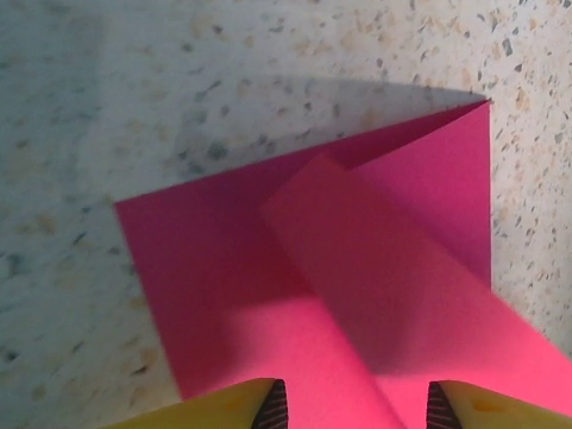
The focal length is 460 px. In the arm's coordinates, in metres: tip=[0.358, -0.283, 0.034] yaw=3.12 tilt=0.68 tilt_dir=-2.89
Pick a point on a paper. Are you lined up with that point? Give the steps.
Paper: at (426, 321)
Where the gripper would land if lowered vertically: (302, 354)
Error right in the image ≈ 0.024 m
Error up in the image ≈ 0.009 m
Image right, in the arm's axes = (cos(yaw), sin(yaw)) = (cos(3.12), sin(3.12)) = (-1.000, 0.022)
Image up, in the arm's axes = (-sin(yaw), cos(yaw)) = (-0.022, -1.000)
Move = error right * image right + error up * image up = 0.024 * (-1.000, 0.022) + 0.009 * (-0.022, -1.000) = (-0.024, -0.008) m
Target = tip + move = (0.358, -0.283) + (-0.024, -0.008) = (0.334, -0.291) m
Distance to move = sqrt((-0.024)^2 + (-0.008)^2) = 0.025 m
Lined up (within 0.02 m)? 0.025 >= 0.02, so no
